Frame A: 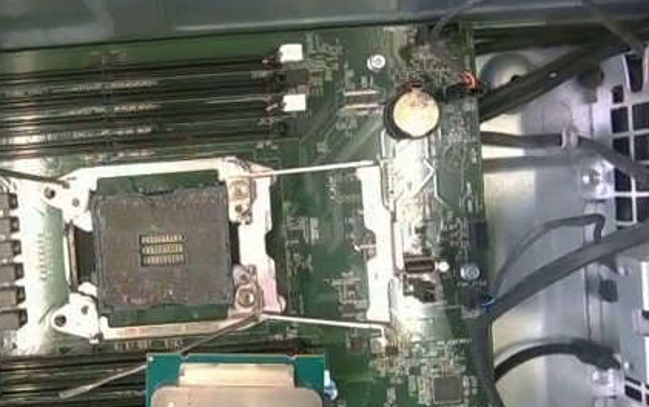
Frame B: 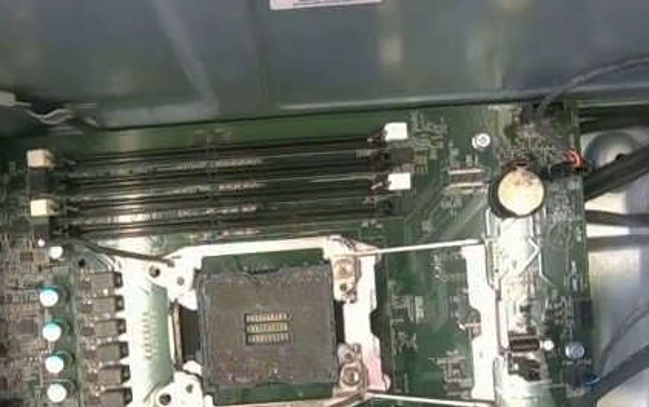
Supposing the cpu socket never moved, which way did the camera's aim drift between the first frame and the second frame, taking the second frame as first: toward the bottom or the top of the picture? the bottom
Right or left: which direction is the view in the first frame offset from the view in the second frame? right
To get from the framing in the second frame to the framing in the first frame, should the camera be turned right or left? right
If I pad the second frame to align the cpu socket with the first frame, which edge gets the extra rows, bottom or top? bottom
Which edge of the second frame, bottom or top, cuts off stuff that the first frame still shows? bottom
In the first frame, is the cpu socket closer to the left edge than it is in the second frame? yes
